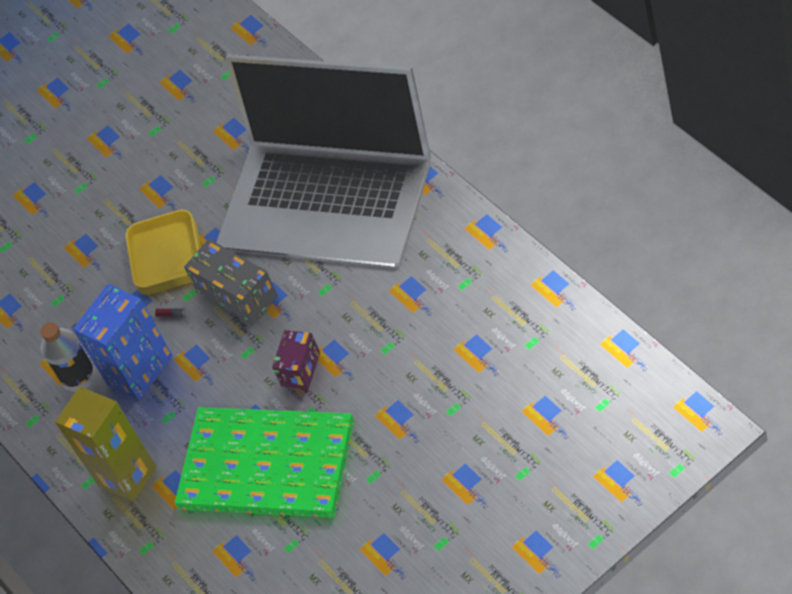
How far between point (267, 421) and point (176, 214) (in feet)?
1.560

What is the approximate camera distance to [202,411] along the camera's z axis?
3603 millimetres

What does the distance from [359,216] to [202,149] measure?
1.153ft

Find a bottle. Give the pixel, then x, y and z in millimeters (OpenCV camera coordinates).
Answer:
[66,357], at (-536, 99, 3629)

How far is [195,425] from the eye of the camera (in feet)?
11.783

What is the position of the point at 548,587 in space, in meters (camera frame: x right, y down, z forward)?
(0.228, 0.433, 3.323)

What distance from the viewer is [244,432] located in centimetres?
356.4

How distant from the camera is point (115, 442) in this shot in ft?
11.339

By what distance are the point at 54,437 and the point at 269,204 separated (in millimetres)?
542

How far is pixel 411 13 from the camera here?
16.557ft

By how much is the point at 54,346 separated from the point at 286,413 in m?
0.396

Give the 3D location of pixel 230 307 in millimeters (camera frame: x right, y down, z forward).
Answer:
(-276, 17, 3715)

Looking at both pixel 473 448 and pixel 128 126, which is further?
pixel 128 126

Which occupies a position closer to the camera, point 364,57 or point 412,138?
point 412,138

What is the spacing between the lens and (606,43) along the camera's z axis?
487.7 centimetres

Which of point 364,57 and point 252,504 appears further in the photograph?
point 364,57

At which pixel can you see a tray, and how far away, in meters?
(161, 250), 3.828 meters

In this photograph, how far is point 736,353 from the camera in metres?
4.375

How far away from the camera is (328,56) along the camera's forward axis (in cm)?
502.8
